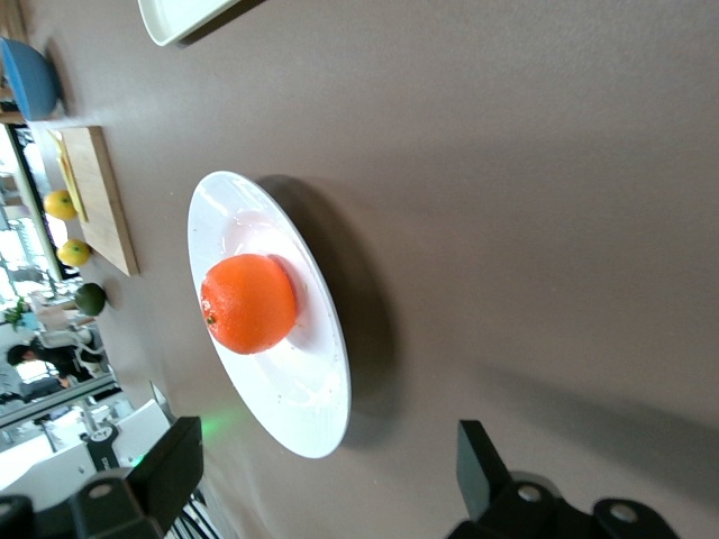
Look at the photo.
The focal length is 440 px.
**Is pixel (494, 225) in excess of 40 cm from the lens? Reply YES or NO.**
NO

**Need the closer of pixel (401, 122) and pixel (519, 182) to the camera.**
Pixel (519, 182)

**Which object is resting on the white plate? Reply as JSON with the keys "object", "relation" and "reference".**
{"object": "orange fruit", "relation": "on", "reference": "white plate"}

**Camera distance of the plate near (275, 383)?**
Roughly 38 cm

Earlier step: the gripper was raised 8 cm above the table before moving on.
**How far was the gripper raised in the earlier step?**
8 cm

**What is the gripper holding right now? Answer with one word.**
Nothing

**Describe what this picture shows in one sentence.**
An orange fruit sits on a white plate on a grayish-brown surface, with black gripper fingers at the edge of the view and a cutting board, a blue bowl and more fruit in the background.

